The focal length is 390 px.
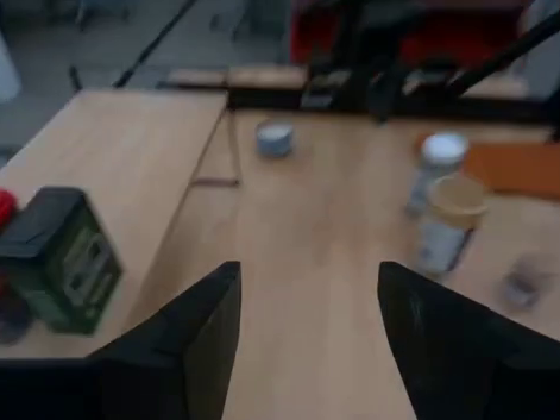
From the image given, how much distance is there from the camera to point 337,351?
15.54 inches

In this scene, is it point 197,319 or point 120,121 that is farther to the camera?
point 120,121

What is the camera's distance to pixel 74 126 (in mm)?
435

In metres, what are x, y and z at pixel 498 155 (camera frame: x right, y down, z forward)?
(0.355, -0.089, 0.626)

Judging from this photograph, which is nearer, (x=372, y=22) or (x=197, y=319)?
(x=197, y=319)

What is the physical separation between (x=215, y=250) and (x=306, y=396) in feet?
0.689

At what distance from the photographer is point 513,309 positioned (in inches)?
16.87

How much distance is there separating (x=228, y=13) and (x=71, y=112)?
3.143 meters

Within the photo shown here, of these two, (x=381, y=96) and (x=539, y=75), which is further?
(x=539, y=75)

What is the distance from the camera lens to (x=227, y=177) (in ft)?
1.956

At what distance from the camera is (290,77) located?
82.3 centimetres

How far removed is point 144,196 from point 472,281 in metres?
0.380

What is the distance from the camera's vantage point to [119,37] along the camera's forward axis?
307.1 centimetres

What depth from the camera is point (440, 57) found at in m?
0.489

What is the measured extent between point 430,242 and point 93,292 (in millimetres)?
336

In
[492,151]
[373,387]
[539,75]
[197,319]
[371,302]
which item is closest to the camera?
[197,319]

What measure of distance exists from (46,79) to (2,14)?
4.106 feet

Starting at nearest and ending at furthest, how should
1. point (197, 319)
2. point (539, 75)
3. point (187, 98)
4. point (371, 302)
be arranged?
1. point (197, 319)
2. point (371, 302)
3. point (187, 98)
4. point (539, 75)

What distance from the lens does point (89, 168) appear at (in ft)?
1.241

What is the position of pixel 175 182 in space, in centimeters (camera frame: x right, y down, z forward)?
(-9.9, -2.6, 36.3)

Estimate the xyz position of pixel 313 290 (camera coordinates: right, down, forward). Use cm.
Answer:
(3.9, 9.4, 44.8)

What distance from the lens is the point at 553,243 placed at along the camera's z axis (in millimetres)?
499

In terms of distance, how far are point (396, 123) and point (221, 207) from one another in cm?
37.0
